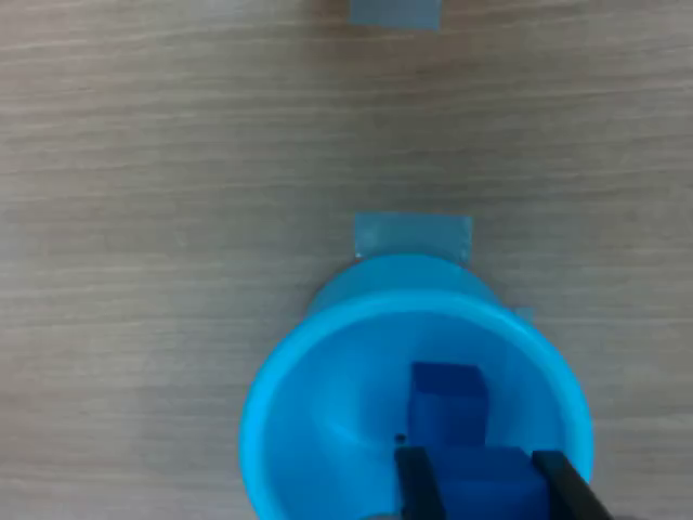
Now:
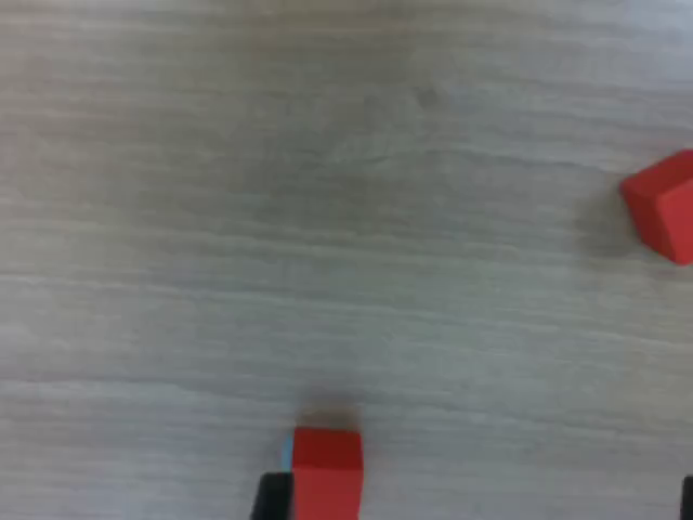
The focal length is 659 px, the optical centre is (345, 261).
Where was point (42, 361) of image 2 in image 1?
[663, 396]
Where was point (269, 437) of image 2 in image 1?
out of view
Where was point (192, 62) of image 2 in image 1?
out of view
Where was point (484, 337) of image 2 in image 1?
out of view
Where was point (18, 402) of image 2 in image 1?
[636, 435]
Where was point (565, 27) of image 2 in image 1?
out of view
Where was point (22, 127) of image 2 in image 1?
[673, 183]
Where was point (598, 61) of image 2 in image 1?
out of view
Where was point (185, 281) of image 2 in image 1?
out of view
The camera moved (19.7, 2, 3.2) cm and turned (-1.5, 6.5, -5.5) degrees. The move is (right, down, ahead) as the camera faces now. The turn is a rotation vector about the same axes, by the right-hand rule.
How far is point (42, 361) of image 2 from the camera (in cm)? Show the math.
In image 1: (663, 396)
Lens distortion: small
Corrected for the turn = (663, 396) rotated by (1.5, -6.5, 5.5) degrees = (561, 397)
Disparity in x = 561 - 42 = 519 px
Pixels from centre = 561 - 345 = 216 px
Depth = (focal length * move right - pixels from centre * move ahead) / disparity = (659 * 19.7 - 216 * 3.2) / 519 = (12982.3 - 691.2) / 519 = 12291.1 / 519 = 23.7 cm
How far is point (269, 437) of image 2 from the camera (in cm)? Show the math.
In image 1: out of view, so can't triangulate
Depth by eye: about 25.2 cm
